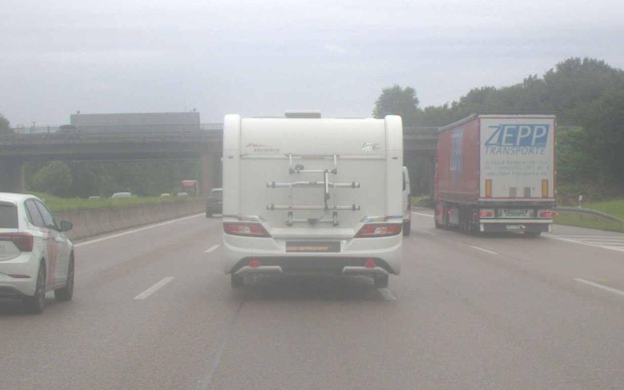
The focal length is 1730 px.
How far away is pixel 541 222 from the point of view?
180 ft

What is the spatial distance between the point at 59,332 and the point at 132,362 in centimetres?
331

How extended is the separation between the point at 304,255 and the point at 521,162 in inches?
1312

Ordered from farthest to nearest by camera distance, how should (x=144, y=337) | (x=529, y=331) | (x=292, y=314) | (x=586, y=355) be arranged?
1. (x=292, y=314)
2. (x=529, y=331)
3. (x=144, y=337)
4. (x=586, y=355)

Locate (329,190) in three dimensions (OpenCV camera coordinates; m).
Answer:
(0.23, -0.05, 22.17)

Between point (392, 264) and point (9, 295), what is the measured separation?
5.61 metres

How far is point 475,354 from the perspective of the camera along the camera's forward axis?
1609cm

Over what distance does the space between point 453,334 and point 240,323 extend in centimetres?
266

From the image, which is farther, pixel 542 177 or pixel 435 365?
pixel 542 177

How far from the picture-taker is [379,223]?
2210cm

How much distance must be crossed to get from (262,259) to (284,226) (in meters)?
0.52

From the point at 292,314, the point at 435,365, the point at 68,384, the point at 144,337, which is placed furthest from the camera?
the point at 292,314

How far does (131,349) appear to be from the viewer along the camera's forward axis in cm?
1633

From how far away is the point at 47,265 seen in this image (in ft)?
65.5

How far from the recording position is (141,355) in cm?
1573

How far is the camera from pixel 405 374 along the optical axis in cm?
1443

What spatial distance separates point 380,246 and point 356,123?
1.61 m

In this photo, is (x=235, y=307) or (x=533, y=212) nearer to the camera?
(x=235, y=307)

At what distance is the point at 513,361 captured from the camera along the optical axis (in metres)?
15.6

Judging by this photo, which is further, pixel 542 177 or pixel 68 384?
pixel 542 177

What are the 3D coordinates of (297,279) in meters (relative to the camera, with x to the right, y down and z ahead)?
(-0.20, 1.22, 25.14)

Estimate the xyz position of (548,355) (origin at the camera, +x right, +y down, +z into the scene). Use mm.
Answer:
(2205, 1480, 16084)

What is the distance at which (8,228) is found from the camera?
61.8 ft
